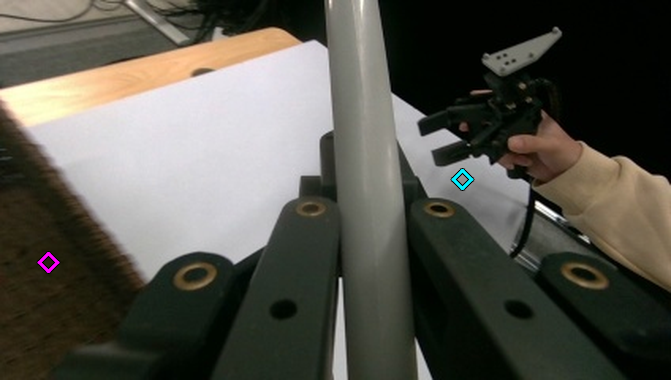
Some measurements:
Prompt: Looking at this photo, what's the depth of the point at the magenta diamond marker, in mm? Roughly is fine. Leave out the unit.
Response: 284

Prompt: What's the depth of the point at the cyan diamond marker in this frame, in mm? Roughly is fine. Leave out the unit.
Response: 538

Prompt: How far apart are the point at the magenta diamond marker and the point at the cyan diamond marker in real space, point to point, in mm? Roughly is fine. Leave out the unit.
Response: 513

